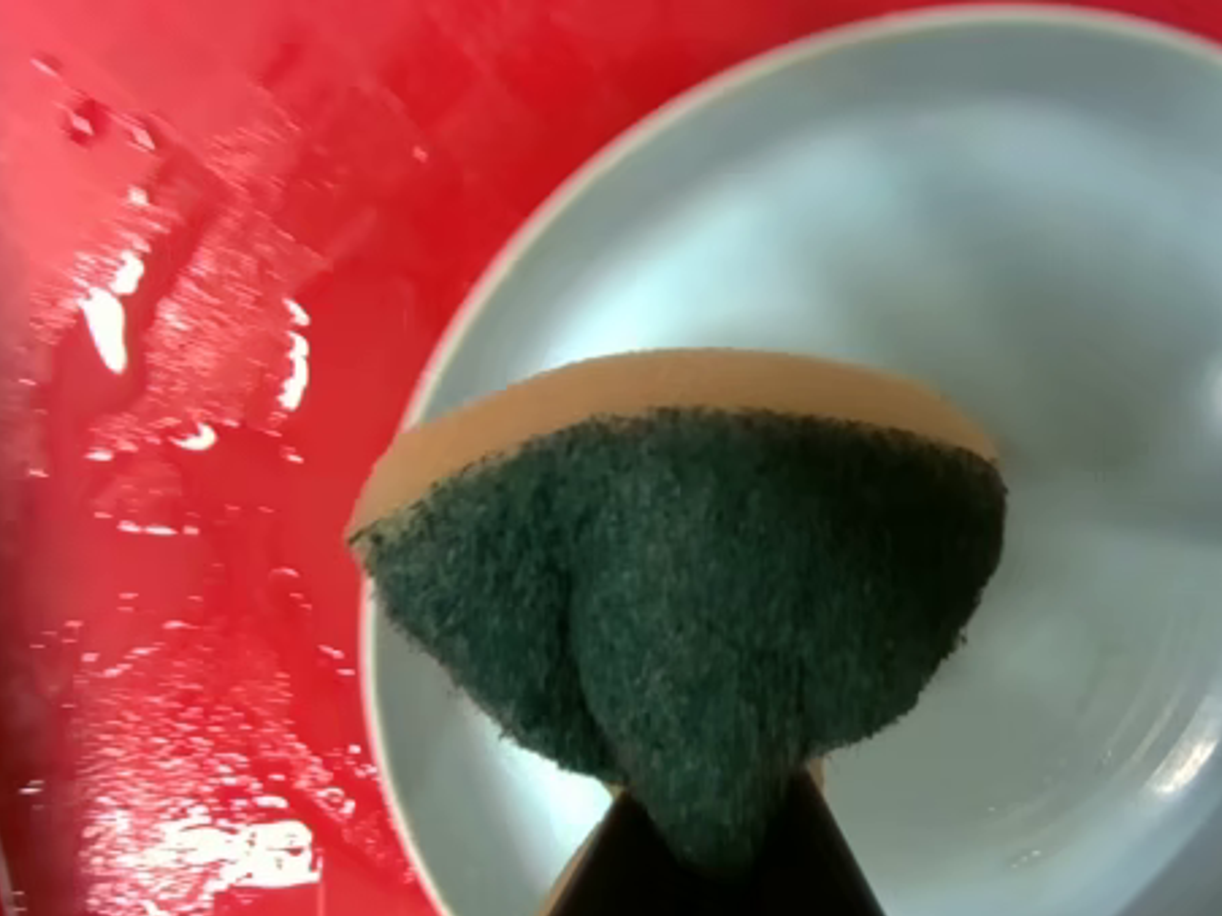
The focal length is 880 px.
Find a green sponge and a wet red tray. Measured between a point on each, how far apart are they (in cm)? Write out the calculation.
Green sponge: at (684, 581), depth ≈ 7.4 cm
Wet red tray: at (239, 174), depth ≈ 12.5 cm
Difference in the image plane ≈ 8.5 cm
Depth difference = 12.5 - 7.4 = 5.1 cm
Total distance = √(difference in the image plane² + depth difference²) = √(8.5² + 5.1²) = 9.9 cm
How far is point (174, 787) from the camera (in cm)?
14.3
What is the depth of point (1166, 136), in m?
0.143
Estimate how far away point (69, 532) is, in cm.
13.1
